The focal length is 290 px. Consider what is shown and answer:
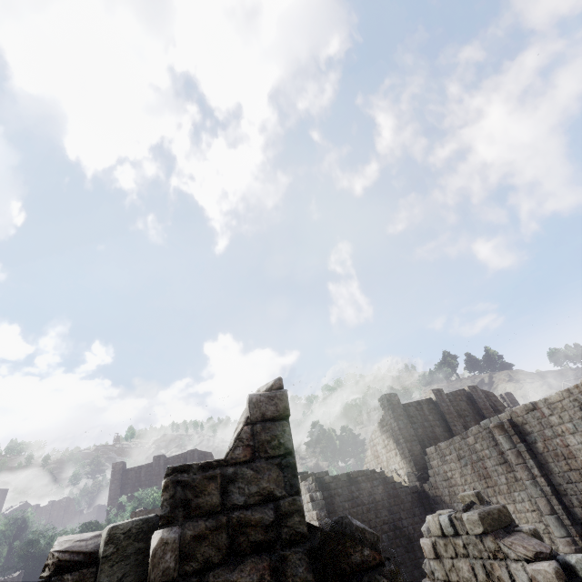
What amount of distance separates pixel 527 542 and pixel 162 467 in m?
42.2

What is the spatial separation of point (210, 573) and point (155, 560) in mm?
452

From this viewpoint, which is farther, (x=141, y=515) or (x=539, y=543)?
(x=141, y=515)

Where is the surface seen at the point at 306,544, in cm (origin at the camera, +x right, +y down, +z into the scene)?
(14, 230, 264)

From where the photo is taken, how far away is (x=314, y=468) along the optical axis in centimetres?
7475

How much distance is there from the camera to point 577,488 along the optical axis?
12367mm

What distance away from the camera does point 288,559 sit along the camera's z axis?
8.34ft

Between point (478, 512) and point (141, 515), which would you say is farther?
point (141, 515)

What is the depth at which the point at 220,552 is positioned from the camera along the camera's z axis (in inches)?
97.4

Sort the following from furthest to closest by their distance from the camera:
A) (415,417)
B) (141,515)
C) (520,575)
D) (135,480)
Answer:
(135,480) > (415,417) > (141,515) > (520,575)

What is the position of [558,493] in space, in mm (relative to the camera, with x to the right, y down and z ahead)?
(12007, 9072, 13047)

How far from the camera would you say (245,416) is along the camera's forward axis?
10.8ft

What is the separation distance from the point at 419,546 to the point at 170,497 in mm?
24473

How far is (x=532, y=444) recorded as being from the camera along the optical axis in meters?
14.1

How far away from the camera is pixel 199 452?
39.0m

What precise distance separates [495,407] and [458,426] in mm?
5726

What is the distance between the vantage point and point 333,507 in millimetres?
19656

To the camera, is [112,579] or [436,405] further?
[436,405]

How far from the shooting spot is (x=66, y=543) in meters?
2.62

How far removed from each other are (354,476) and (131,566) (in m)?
22.5

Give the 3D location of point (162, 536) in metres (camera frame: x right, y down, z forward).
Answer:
(-1.07, 2.05, 2.42)

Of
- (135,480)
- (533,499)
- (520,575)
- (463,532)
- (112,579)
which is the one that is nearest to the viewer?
(112,579)

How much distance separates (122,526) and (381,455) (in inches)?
1141
